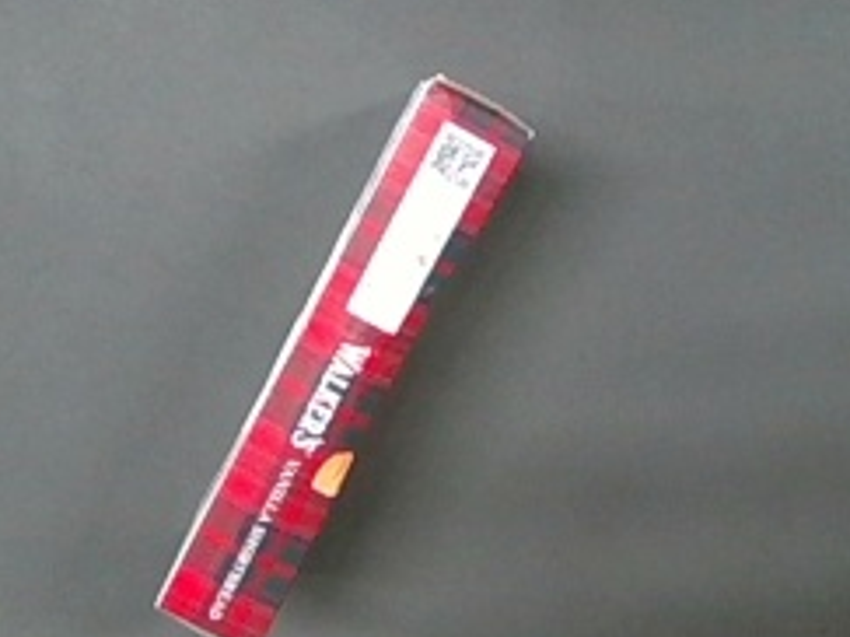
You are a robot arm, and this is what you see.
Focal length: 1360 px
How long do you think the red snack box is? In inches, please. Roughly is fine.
Lengthwise, the red snack box comes in at around 8 in.

